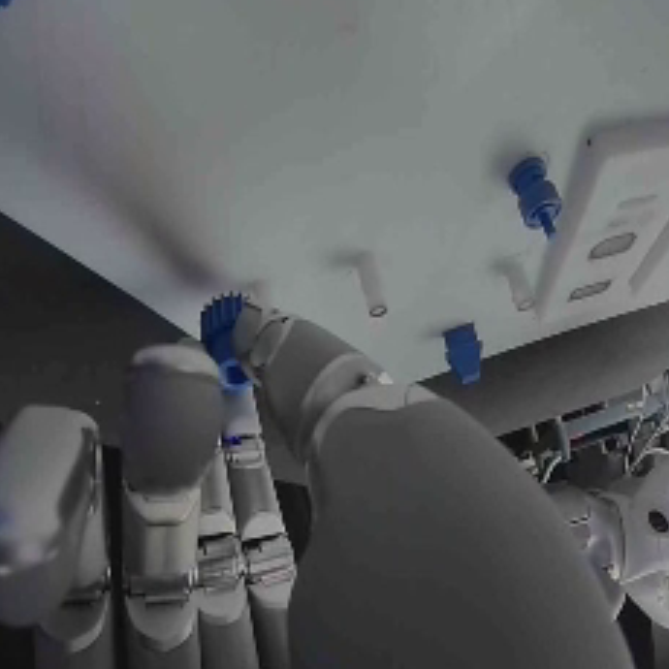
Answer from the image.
Please report the distance between the lens and the spot at pixel x=155, y=138. [centimeters] Digits only.
8.7
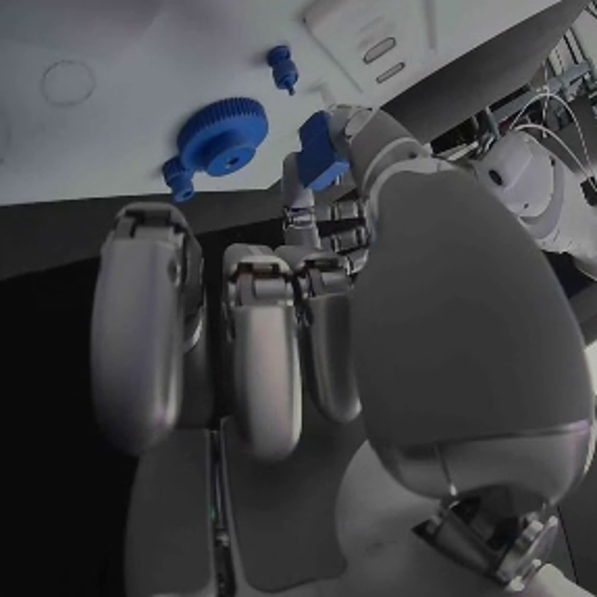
Please report the distance between the lens and the spot at pixel x=342, y=94. [centimeters] Digits only.
19.2
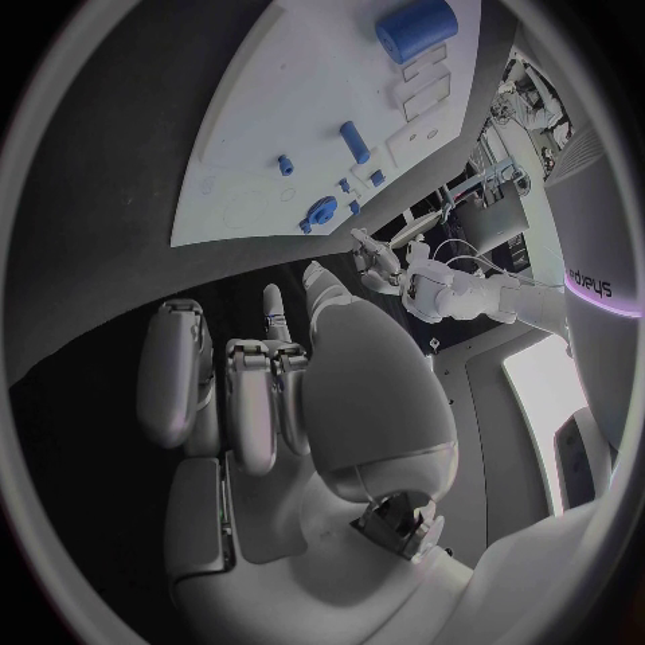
Please report the distance between the lens and the spot at pixel x=207, y=202. [centimeters] Digits only.
15.4
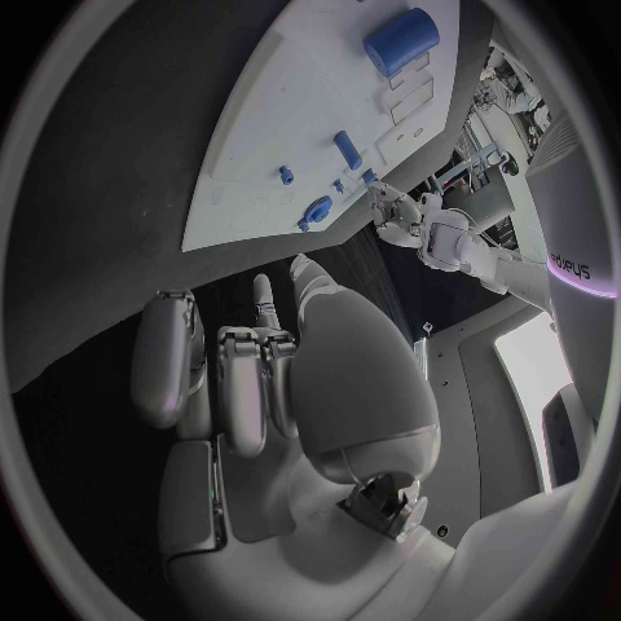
Please report the distance between the lens and the spot at pixel x=236, y=238. [centimeters] Digits only.
25.5
